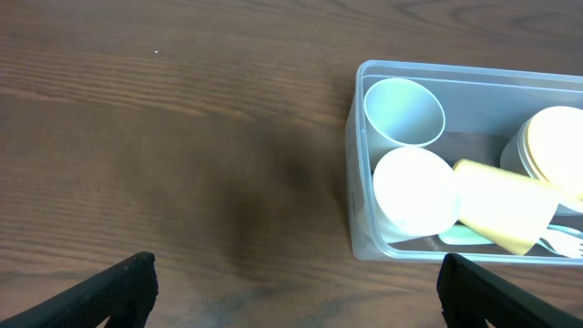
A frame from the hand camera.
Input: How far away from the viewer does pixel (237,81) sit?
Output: 0.383 meters
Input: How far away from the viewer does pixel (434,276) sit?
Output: 0.300 meters
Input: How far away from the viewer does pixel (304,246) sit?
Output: 0.301 meters
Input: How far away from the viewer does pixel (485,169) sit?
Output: 0.272 meters
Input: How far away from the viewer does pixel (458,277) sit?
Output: 0.084 meters
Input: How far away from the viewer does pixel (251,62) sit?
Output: 0.399 meters
